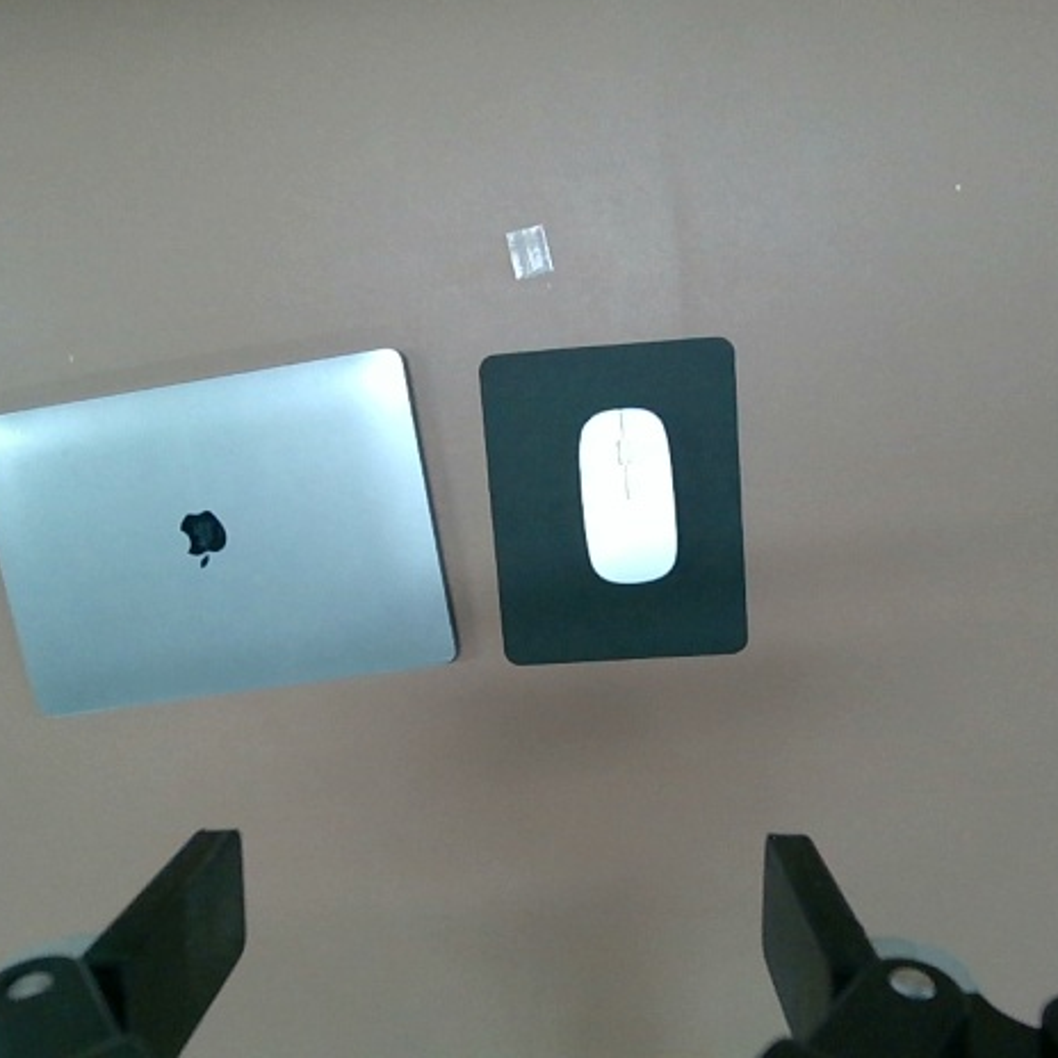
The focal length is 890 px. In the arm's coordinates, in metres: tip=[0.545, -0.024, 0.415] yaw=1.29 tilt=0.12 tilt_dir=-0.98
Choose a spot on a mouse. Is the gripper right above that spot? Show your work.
Mouse: at (628, 489)
Spot straight below the gripper: (596, 499)
Error right in the picture ≈ 0.021 m
Error up in the picture ≈ 0.007 m
Picture right, in the arm's axes = (cos(yaw), sin(yaw)) = (cos(1.29), sin(1.29)) = (0.277, 0.961)
Picture up, in the arm's axes = (-sin(yaw), cos(yaw)) = (-0.961, 0.277)
Move = error right * picture right + error up * picture up = 0.021 * (0.277, 0.961) + 0.007 * (-0.961, 0.277) = (-0.001, 0.022) m
Goal = tip + move = (0.545, -0.024) + (-0.001, 0.022) = (0.544, -0.002) m
Distance to move = sqrt((-0.001)^2 + 0.022^2) = 0.022 m
Lined up (within 0.02 m)? 0.022 >= 0.02, so no
